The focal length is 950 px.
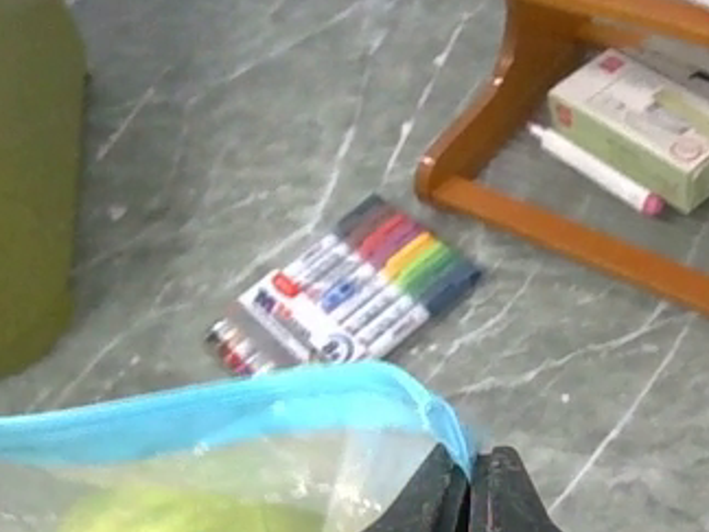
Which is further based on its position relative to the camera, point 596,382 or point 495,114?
point 495,114

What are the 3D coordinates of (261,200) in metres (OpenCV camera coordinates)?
(-0.059, -0.042, 0.655)

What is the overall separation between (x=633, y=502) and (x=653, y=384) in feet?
0.229

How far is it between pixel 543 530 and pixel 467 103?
582mm

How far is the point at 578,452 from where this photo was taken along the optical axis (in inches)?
18.36

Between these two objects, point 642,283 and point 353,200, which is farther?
point 353,200

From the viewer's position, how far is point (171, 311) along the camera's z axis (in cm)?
61.1

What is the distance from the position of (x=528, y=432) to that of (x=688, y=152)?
17.7 cm

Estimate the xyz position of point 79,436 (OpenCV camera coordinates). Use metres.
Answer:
(-0.064, 0.041, 0.235)

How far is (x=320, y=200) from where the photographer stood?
25.19 inches

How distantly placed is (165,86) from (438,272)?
1.049 ft

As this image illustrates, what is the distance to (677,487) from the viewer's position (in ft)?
1.435

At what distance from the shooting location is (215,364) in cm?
57.1

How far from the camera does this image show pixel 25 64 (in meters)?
0.634

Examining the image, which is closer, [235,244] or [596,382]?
[596,382]

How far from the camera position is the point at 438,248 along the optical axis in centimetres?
56.4

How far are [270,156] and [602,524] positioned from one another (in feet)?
1.182

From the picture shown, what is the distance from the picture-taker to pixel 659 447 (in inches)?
17.88

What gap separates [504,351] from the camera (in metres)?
0.520

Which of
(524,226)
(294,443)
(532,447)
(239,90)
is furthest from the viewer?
(239,90)

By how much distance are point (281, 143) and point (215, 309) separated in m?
0.146

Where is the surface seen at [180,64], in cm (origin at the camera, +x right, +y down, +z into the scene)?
(-13.0, -15.4, 78.6)

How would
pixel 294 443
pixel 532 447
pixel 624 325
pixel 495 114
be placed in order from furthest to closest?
pixel 495 114 → pixel 624 325 → pixel 532 447 → pixel 294 443
